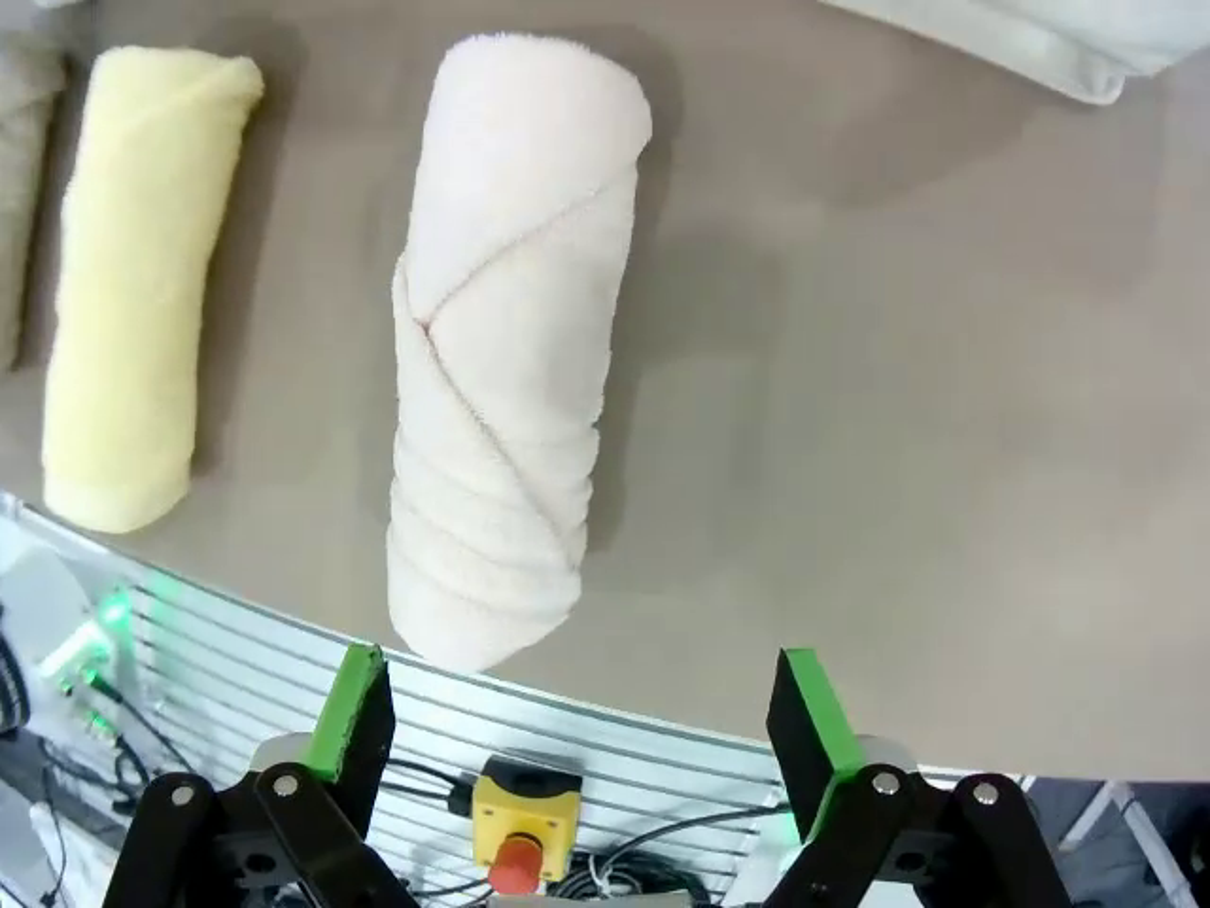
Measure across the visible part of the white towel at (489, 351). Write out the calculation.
True size ≈ 7.0 cm
Edges: (398, 337), (606, 369)
Size in pixels = sqrt((606 - 398)^2 + (369 - 337)^2) = 210 px
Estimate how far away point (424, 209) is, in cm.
19.6
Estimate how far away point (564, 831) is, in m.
0.47
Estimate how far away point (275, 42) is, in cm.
24.1
